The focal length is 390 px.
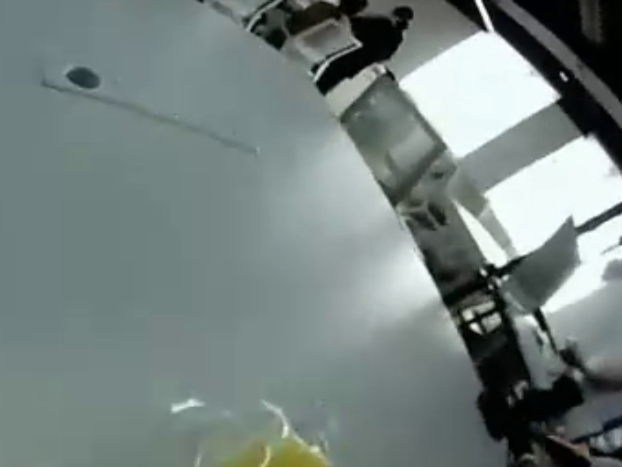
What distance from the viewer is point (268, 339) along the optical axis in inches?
11.93

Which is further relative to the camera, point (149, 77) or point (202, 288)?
point (149, 77)

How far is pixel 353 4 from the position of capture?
2.55m

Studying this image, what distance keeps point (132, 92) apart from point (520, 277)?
0.83 m

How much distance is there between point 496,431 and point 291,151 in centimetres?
60.5

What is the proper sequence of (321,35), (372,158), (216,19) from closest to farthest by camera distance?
(216,19) → (372,158) → (321,35)

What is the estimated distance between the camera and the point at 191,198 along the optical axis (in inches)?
13.34

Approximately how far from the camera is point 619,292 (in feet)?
9.88

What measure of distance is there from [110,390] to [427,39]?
5.96 m

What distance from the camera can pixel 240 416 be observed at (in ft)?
0.77

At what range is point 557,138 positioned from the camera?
3.89m

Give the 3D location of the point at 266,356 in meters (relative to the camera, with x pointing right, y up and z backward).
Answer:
(-0.036, -0.094, -0.289)

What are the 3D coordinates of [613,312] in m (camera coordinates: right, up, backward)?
(3.057, -0.617, -2.990)

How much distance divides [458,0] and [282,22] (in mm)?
3624

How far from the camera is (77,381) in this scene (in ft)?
0.55

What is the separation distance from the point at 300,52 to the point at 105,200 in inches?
111.01

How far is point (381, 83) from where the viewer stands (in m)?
1.26

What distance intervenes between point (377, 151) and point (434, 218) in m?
0.97

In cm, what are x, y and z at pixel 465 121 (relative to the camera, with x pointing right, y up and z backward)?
(191.1, 151.7, -456.8)

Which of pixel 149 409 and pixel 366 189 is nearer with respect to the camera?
pixel 149 409

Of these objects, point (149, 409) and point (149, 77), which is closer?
point (149, 409)

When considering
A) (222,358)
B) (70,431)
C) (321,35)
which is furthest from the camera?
(321,35)

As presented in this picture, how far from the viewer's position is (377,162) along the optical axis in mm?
1395
